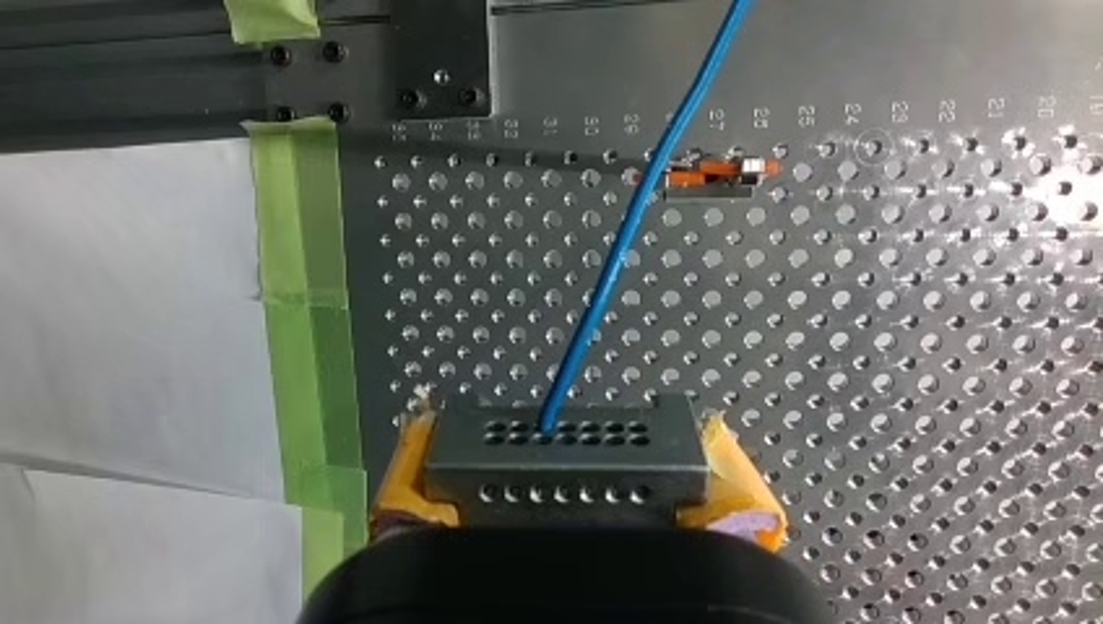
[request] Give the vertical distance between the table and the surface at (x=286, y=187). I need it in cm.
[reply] approx. 0.0 cm
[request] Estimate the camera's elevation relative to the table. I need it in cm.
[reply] approx. 39.0 cm
